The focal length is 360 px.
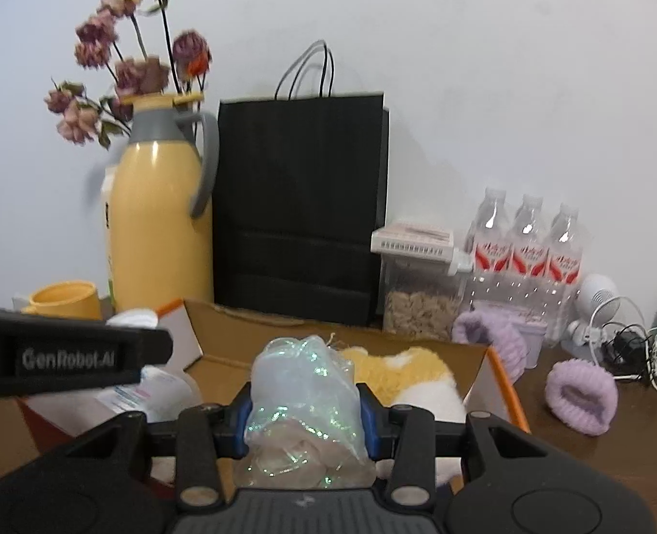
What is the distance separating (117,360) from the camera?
0.283 feet

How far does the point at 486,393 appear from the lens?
0.271m

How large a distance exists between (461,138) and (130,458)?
0.558m

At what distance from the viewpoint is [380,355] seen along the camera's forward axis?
32.7cm

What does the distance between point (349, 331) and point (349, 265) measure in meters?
0.149

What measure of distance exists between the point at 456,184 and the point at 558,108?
228 millimetres

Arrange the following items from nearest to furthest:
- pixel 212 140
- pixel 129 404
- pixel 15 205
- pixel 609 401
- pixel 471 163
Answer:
pixel 129 404 < pixel 609 401 < pixel 212 140 < pixel 471 163 < pixel 15 205

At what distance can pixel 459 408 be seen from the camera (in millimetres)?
192

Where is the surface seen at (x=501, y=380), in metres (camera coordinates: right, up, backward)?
(0.137, -0.085, -0.247)

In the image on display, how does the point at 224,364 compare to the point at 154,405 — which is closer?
the point at 154,405

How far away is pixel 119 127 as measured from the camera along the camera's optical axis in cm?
47.6

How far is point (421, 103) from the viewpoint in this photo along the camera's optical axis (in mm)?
503

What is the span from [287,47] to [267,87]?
0.268ft

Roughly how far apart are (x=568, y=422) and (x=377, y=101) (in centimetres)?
42.0

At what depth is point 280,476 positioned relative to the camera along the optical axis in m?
0.086

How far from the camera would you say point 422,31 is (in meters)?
0.473

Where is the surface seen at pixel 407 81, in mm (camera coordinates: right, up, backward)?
(126, 292, -500)

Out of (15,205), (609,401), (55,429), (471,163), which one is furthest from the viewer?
(15,205)

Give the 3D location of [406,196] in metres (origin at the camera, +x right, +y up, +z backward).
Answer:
(0.120, 0.111, -0.540)

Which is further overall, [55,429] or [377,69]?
[377,69]

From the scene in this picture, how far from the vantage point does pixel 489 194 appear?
47.8 cm

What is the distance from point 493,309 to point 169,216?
0.423 meters
